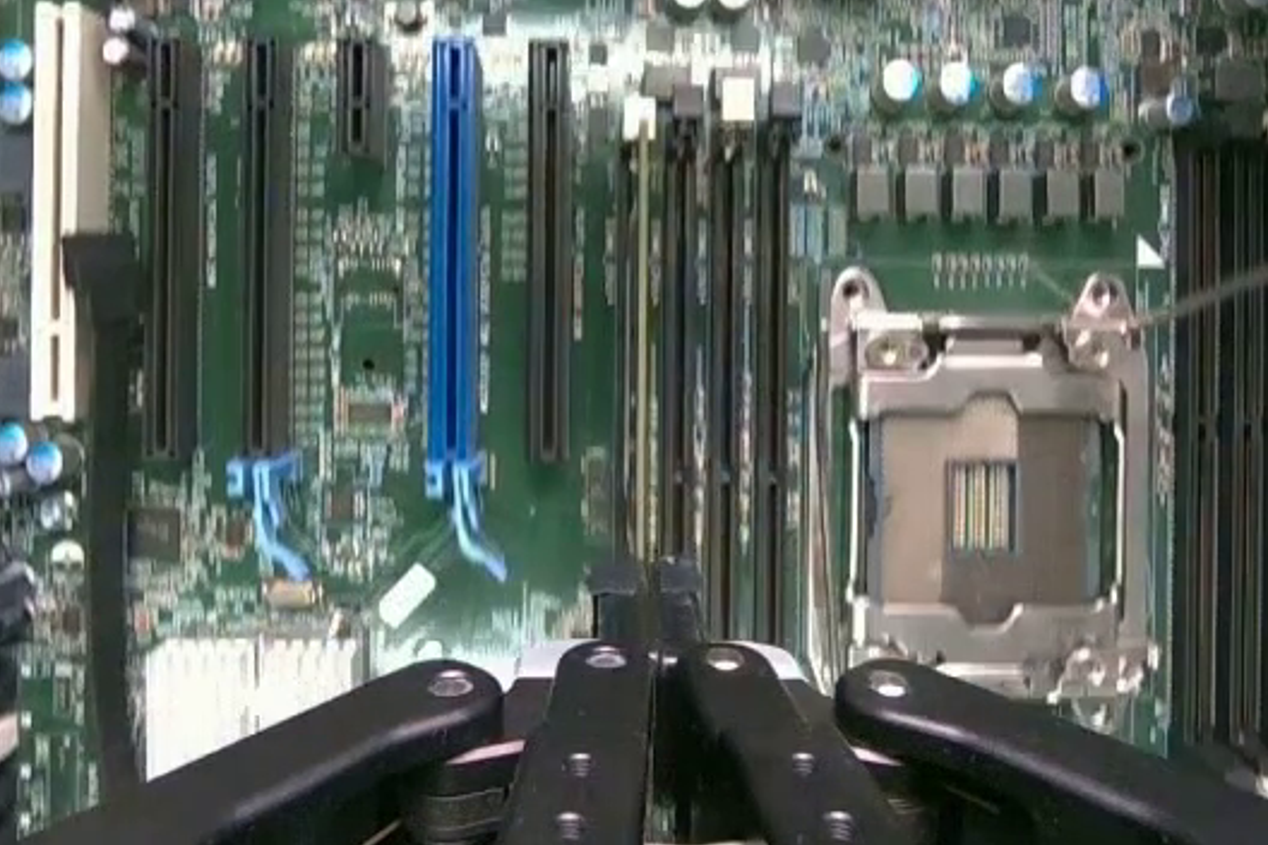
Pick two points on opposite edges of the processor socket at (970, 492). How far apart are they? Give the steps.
True size ≈ 6.7 cm
Edge pixels: (851, 496), (1149, 488)
Size in the image = √((1149 − 851)² + (496 − 488)²) = 298 px
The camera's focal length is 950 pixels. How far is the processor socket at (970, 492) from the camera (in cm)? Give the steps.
Distance from the camera = focal length × true size / size in the image = 950 × 6.7 / 298 = 21.4 cm
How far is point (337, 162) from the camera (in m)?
0.209
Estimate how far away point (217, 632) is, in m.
0.208
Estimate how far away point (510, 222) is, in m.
0.209
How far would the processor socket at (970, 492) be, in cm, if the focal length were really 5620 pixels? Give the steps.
Distance from the camera = focal length × true size / size in the image = 5620 × 6.7 / 298 = 126.4 cm
